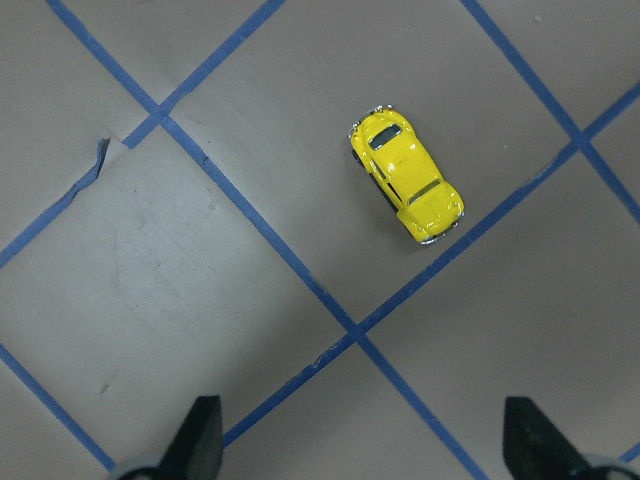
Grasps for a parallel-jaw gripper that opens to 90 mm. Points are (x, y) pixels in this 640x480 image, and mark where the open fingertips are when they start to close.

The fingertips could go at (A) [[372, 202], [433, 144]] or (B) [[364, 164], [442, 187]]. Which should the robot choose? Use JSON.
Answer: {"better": "A", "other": "too_narrow"}

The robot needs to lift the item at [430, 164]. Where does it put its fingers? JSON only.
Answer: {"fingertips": [[369, 201], [440, 153]]}

